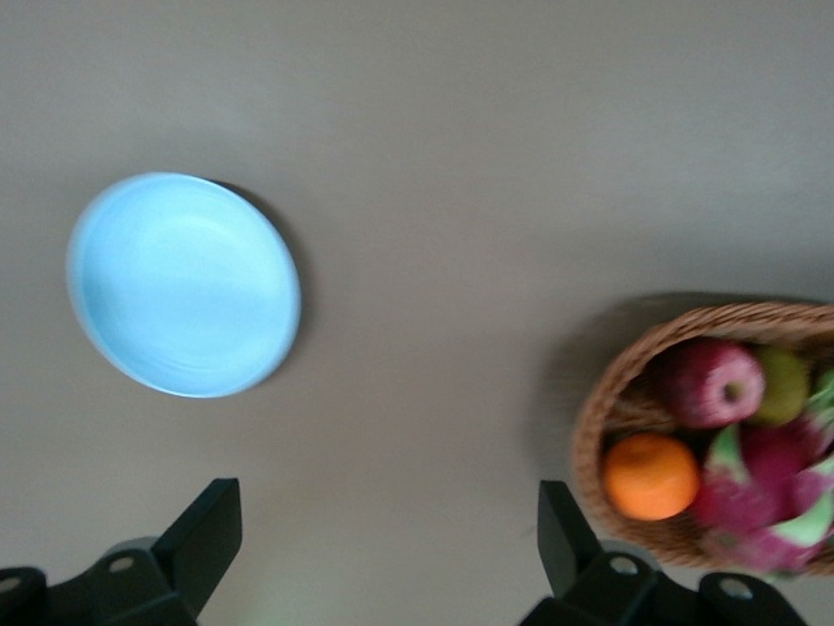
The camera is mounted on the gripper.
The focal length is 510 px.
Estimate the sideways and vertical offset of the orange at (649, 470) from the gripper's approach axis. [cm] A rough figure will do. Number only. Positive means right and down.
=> 20, 8
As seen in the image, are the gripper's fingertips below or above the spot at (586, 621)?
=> above
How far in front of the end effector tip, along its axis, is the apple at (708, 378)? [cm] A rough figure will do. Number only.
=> 21
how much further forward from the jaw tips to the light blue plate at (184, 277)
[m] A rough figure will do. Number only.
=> 0.30
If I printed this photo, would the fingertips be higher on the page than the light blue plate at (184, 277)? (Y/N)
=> N
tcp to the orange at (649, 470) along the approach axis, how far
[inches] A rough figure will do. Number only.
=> 10
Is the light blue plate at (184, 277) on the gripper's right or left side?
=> left
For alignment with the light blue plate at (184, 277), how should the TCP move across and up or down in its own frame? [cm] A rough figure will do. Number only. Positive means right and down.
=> -20, -7
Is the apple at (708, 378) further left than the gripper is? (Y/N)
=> N
